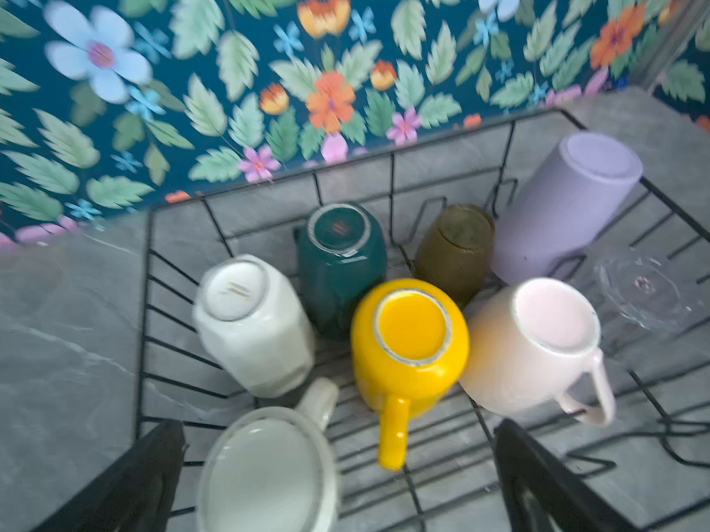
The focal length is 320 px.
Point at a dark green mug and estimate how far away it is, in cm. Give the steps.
Pixel: (341, 270)
Endpoints: (299, 276), (386, 266)
Apparent span = √((386 − 299)² + (276 − 266)²) = 88 px
Physical span ≈ 6.9 cm
Distance = focal length × physical span ÷ apparent span = 320 × 6.9 ÷ 88 = 25.1 cm
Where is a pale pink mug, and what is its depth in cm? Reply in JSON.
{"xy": [527, 344], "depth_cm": 19.7}
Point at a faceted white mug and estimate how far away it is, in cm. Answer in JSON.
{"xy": [253, 324], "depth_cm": 20.6}
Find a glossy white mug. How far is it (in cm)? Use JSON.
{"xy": [267, 471], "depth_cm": 18.5}
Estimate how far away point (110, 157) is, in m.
0.416
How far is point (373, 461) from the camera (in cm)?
27.6
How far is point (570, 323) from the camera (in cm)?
19.9
